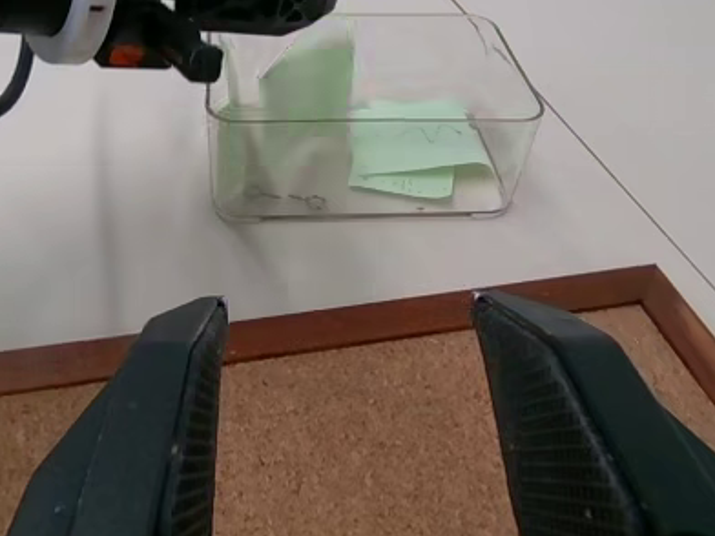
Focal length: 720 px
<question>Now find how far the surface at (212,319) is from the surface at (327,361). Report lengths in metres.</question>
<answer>About 0.175m apart.</answer>
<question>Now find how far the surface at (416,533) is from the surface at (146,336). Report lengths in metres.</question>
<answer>About 0.164m apart.</answer>
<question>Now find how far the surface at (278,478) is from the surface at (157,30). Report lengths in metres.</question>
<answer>About 0.154m apart.</answer>
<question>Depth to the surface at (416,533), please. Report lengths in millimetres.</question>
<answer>Its depth is about 220mm.</answer>
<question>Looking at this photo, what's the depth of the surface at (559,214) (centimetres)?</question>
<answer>35.2cm from the camera.</answer>
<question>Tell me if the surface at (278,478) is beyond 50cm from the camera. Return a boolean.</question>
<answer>False</answer>
